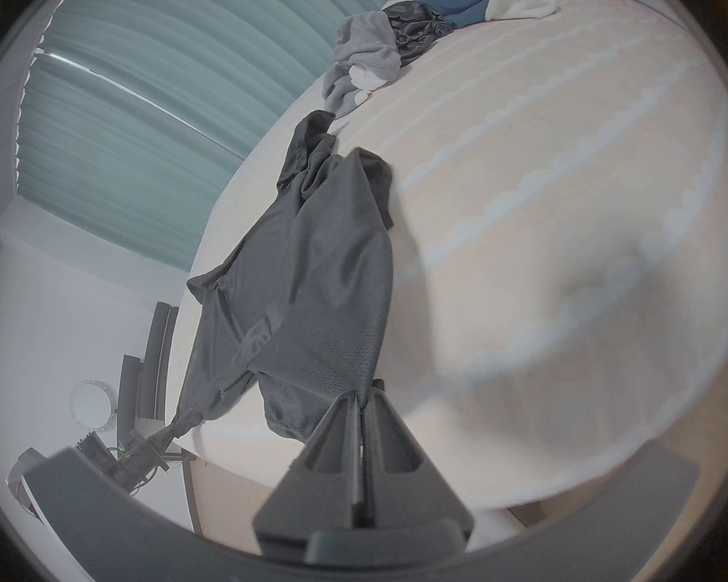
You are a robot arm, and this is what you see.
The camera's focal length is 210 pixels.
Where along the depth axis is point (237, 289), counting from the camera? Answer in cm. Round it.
Along the camera's viewing axis, point (237, 289) is 32 centimetres out.

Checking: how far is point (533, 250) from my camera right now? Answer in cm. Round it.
From the viewpoint of this photo, point (533, 250) is 9 centimetres away.

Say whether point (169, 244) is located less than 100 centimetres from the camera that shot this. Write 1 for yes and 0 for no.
0

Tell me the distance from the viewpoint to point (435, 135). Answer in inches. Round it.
The z-distance from the camera to point (435, 135) is 6 inches.

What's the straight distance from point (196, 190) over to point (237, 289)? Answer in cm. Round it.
Measured point to point, point (196, 190) and point (237, 289) are 174 centimetres apart.

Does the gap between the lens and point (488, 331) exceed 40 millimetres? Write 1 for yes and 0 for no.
1

